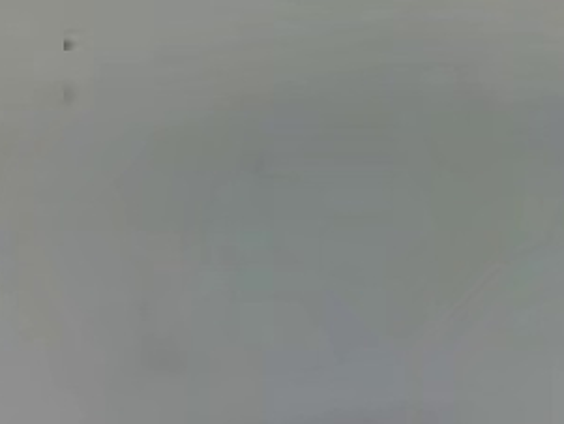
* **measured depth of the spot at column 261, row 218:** 411 mm
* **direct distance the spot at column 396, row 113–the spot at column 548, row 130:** 56 mm
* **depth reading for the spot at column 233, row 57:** 432 mm
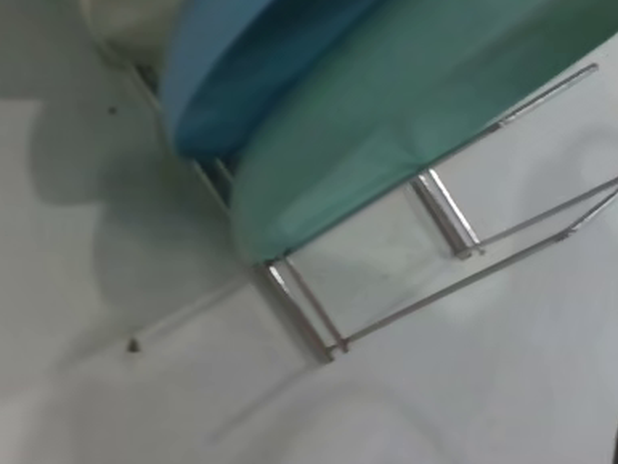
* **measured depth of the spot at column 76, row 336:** 303 mm
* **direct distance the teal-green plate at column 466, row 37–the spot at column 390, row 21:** 21 mm
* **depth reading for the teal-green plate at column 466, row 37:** 198 mm
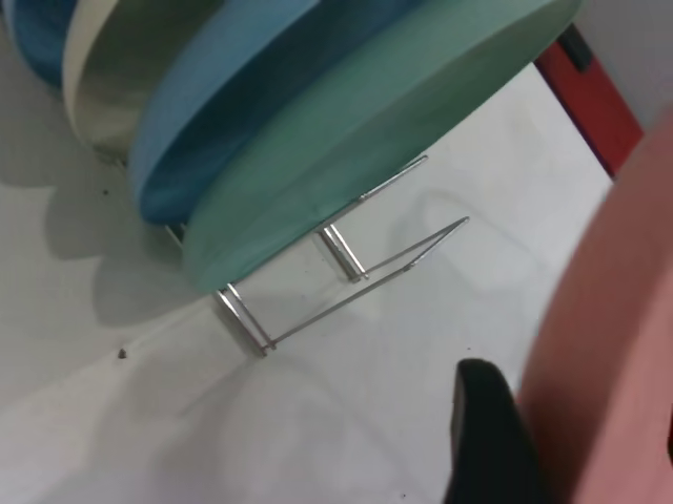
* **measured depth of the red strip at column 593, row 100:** 1529 mm
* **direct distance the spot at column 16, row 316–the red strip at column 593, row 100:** 1502 mm
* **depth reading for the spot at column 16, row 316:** 278 mm
